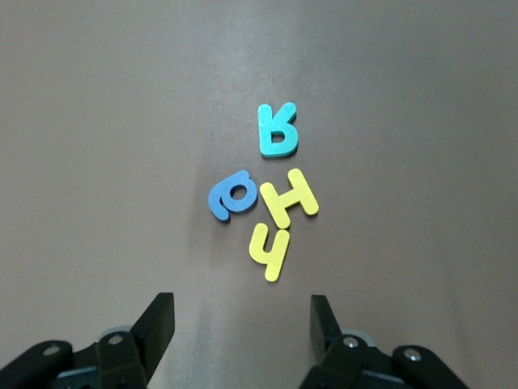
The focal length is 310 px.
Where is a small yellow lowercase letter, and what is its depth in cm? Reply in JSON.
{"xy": [270, 252], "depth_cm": 19.9}
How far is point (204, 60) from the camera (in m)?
0.22
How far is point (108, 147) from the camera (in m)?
0.22
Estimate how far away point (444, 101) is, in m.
0.21
